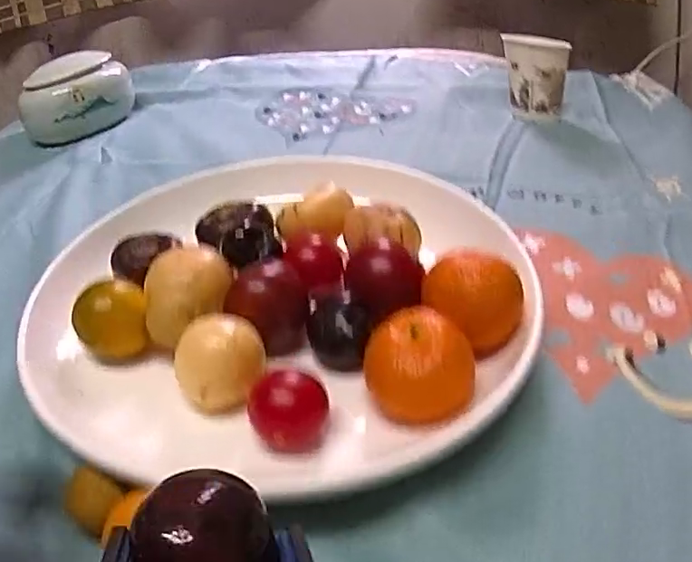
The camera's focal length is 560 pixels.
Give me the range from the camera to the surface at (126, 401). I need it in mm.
Somewhere near 233 mm.

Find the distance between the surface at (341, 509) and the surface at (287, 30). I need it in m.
approx 1.164 m

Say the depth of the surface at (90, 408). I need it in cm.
Looks like 22.5 cm.

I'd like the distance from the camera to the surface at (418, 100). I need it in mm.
563 mm from the camera.

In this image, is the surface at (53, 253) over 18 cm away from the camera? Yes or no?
yes

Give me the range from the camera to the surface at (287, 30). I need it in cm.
Approximately 115.7 cm.

